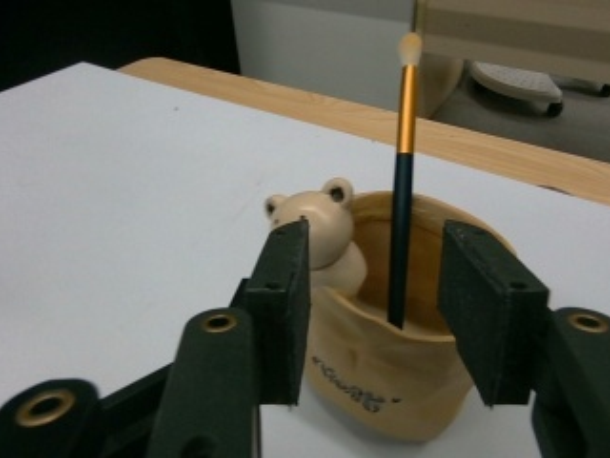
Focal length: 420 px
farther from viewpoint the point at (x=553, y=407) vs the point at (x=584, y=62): the point at (x=584, y=62)
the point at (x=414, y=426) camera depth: 155 millimetres
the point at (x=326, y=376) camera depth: 163 millimetres
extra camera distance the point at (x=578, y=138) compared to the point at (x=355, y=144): 1120 millimetres
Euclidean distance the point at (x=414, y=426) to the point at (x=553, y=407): 103 millimetres
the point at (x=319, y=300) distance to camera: 139 millimetres
